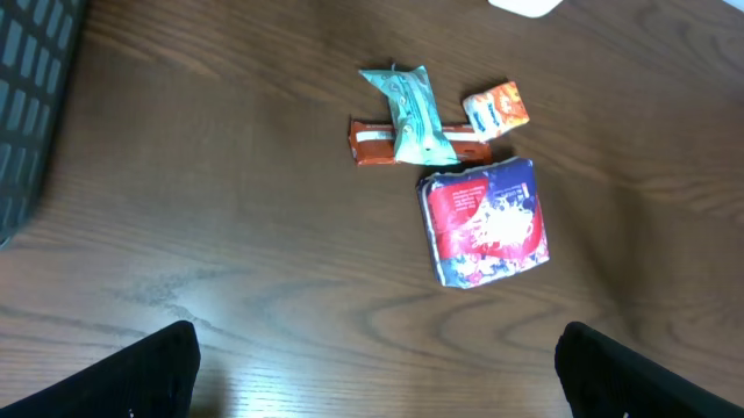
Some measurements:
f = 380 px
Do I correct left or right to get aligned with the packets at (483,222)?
right
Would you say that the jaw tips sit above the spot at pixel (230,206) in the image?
no
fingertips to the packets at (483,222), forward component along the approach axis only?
286 millimeters
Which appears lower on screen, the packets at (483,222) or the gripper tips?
the gripper tips
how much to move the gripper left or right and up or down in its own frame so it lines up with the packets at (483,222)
116 millimeters right, then 118 millimeters down
